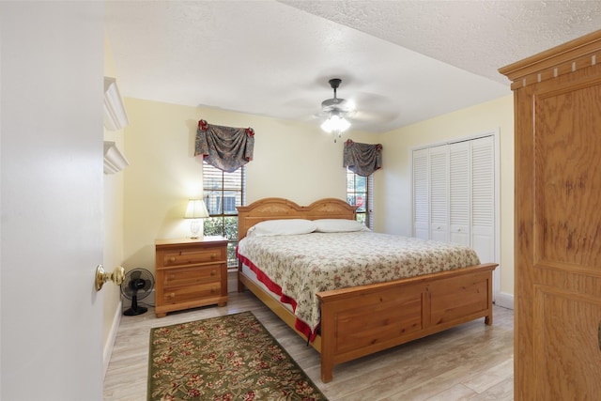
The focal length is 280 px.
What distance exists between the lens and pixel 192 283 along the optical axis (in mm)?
3168

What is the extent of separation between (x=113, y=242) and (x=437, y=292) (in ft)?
9.71

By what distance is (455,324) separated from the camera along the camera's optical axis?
2.53 m

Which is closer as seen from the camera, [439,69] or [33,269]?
[33,269]

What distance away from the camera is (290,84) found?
3.03 metres

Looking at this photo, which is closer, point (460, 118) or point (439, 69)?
point (439, 69)

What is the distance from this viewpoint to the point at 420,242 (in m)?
3.03

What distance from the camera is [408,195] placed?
473cm

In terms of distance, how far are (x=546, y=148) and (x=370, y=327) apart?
1.62 m

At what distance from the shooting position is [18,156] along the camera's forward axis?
35 centimetres

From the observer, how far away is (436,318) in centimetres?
243

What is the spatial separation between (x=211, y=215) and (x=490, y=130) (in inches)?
148

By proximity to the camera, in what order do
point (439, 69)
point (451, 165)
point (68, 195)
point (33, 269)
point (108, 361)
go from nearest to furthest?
point (33, 269) → point (68, 195) → point (108, 361) → point (439, 69) → point (451, 165)

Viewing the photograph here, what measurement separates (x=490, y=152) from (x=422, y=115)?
3.54 feet

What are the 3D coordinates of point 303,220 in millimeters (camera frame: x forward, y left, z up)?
(4156, -48, -288)

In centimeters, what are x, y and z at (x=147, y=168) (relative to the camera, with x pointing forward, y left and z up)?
(352, 189, 39)

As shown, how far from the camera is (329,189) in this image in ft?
15.6

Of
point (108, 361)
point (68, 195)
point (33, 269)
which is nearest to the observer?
point (33, 269)

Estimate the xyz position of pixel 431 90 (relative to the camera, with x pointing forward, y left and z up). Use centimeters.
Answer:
(323, -149, 125)

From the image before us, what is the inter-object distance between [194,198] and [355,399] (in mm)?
2931

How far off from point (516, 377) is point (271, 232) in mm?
2875

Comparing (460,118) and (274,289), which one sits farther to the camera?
(460,118)

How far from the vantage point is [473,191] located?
3.76 metres
